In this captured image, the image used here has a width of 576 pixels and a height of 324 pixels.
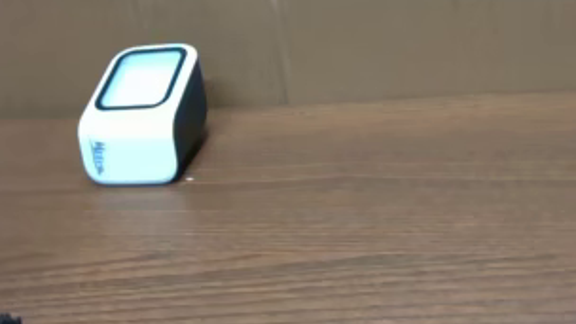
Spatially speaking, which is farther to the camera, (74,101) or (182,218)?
(74,101)

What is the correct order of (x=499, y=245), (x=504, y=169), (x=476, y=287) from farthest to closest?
1. (x=504, y=169)
2. (x=499, y=245)
3. (x=476, y=287)

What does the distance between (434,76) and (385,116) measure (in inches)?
2.65

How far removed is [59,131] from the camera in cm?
68.5

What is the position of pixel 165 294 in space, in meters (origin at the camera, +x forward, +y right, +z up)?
(0.411, -0.079, -0.086)

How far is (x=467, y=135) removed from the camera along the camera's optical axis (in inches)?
21.00

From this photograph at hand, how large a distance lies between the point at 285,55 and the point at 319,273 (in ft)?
0.959

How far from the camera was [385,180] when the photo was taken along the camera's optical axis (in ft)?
1.610

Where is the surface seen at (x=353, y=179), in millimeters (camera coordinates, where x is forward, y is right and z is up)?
(502, 54, -13)

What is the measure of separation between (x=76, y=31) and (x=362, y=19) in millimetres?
315

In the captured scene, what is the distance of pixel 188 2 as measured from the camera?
62.8 cm

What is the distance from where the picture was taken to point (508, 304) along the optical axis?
0.353 m

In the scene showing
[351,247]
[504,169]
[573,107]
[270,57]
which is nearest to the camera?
[351,247]

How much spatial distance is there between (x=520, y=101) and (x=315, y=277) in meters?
0.301

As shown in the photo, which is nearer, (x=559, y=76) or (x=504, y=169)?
(x=504, y=169)

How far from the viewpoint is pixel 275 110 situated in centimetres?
64.8

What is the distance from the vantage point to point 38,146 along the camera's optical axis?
65.6 cm

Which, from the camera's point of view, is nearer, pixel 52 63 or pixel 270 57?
pixel 270 57

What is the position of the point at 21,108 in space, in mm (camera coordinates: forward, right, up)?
(743, -316, 64)

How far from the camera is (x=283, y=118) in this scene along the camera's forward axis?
0.626 metres

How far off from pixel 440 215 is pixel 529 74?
0.227m

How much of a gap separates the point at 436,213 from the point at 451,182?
0.141 ft

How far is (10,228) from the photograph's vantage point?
1.696ft
